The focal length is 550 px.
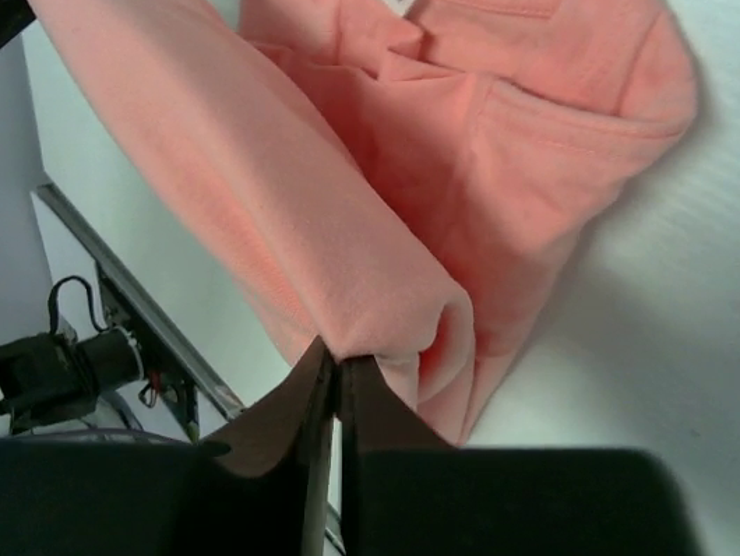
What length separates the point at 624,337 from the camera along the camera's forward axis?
7.95 inches

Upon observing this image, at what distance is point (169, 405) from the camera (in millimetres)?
597

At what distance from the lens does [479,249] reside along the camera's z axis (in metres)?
0.21

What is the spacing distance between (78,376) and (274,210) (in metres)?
0.48

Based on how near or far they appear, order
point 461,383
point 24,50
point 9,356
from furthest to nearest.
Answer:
1. point 24,50
2. point 9,356
3. point 461,383

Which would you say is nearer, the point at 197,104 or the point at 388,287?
the point at 388,287

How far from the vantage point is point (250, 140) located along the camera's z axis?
155 millimetres

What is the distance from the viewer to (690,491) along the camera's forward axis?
201mm

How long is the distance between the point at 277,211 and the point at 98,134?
1.513 ft

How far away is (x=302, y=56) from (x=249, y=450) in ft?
0.75

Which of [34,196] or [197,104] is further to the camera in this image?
[34,196]

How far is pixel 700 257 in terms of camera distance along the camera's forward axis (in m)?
0.18

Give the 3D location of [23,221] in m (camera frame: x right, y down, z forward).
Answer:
(-0.479, -0.078, 0.746)

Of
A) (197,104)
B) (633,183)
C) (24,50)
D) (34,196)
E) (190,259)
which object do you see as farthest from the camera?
(34,196)

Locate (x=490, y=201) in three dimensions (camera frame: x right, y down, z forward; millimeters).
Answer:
(45, -29, 207)

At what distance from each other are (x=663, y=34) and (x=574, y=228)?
6.4 centimetres

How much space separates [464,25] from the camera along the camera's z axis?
8.14 inches

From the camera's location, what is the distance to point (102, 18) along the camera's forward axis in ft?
0.57

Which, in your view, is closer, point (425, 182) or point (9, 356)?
point (425, 182)

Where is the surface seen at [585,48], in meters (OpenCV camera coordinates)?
(0.070, -0.074, 0.177)

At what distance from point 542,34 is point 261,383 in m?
0.33

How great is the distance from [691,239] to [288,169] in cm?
13.0

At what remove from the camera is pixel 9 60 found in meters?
0.63
